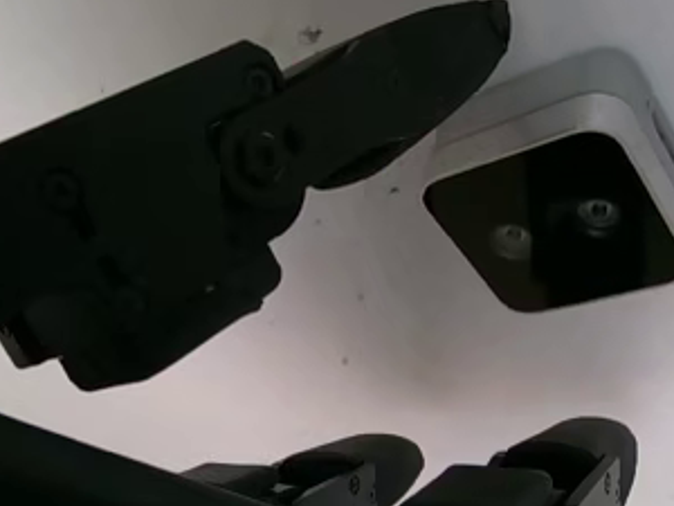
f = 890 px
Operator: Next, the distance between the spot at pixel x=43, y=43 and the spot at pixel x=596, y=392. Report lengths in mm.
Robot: Best guess: 163 mm.
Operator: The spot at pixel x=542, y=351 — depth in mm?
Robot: Its depth is about 232 mm.
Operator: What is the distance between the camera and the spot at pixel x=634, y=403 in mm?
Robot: The spot at pixel x=634, y=403 sits about 235 mm away.
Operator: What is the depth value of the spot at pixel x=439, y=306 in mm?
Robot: 232 mm or so.
